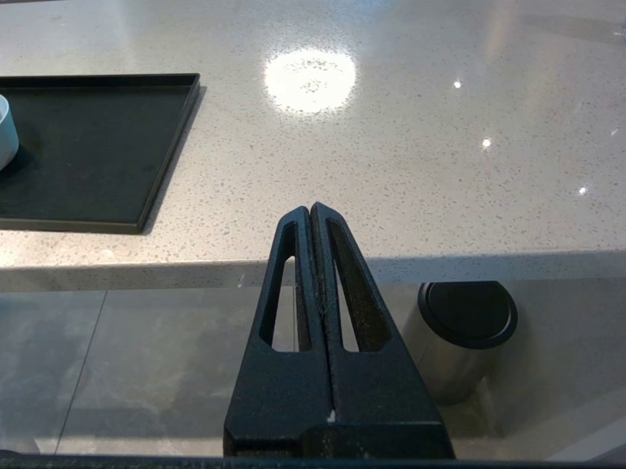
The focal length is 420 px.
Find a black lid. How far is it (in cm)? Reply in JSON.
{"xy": [467, 308], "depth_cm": 81.1}
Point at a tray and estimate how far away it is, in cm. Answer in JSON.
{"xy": [100, 124], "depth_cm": 44.3}
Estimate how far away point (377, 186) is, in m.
0.365
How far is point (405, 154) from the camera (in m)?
0.391
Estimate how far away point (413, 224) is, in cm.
33.7
